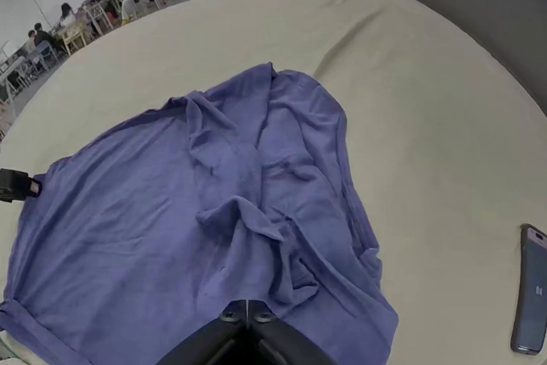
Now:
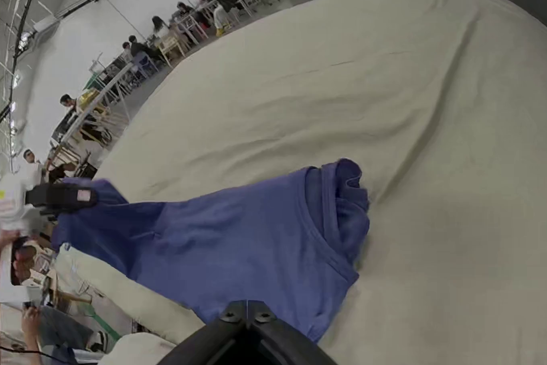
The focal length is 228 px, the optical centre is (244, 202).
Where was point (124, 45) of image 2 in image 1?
[30, 33]
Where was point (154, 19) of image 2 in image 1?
[64, 6]
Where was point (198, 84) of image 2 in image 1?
[74, 81]
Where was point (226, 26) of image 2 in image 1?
[132, 17]
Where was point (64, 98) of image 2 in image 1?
out of view
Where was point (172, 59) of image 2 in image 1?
[74, 50]
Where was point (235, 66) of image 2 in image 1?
[110, 62]
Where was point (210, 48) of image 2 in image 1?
[100, 41]
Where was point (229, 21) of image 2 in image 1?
[136, 12]
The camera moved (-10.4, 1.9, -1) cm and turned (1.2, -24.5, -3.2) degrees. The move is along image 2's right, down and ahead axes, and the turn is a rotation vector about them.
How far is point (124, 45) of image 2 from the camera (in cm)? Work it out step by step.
Same point in image 1: (30, 33)
Lens distortion: too large to triangulate
Estimated depth ≈ 483.3 cm
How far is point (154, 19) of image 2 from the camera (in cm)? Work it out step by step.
Same point in image 1: (64, 6)
Lens distortion: too large to triangulate
Estimated depth ≈ 391.9 cm
